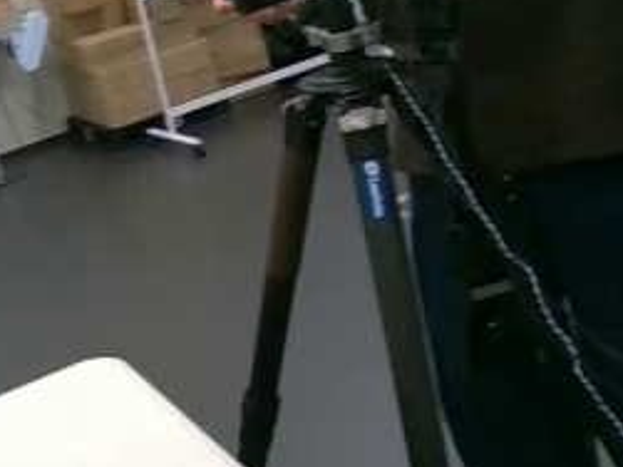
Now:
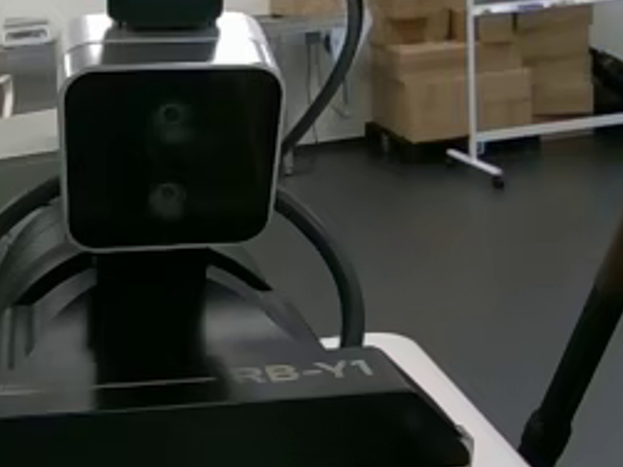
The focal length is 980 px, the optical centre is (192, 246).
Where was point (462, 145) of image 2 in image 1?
[160, 122]
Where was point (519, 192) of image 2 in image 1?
[220, 157]
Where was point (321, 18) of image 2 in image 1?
out of view
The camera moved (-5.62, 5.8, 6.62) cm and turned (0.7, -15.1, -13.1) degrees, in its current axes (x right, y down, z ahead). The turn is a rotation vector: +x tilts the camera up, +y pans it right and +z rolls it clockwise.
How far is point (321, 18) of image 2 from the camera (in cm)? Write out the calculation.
In image 1: out of view, so can't triangulate
Depth ≈ 488.0 cm
